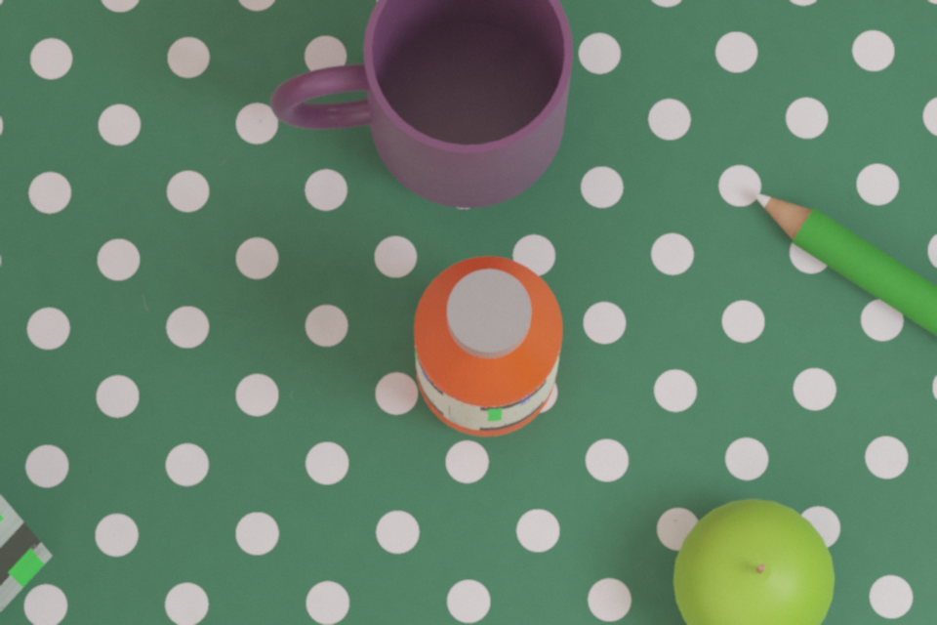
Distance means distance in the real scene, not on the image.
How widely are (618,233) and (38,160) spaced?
22.7cm

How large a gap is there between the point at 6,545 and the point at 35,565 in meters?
0.08

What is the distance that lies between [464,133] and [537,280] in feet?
0.37

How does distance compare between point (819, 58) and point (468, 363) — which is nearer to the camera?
point (468, 363)

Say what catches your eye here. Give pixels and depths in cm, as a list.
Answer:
- mug [451,95]: 145.5 cm

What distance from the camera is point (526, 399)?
54.10 inches

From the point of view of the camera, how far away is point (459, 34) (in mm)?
1459

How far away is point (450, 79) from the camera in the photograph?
145.6 centimetres

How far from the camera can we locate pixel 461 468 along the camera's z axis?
1.43m

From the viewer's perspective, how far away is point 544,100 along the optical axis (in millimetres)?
1454

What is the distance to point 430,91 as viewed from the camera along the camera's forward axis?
1.46 meters

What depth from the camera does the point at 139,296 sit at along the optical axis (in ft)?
4.74

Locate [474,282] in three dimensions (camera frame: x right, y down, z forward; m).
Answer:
(0.002, -0.011, 1.326)

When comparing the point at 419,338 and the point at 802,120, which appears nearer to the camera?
the point at 419,338

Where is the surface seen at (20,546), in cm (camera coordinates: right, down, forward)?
(-16.3, 8.5, 135.6)

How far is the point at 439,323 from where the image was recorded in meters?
1.34

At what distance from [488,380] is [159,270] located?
166mm
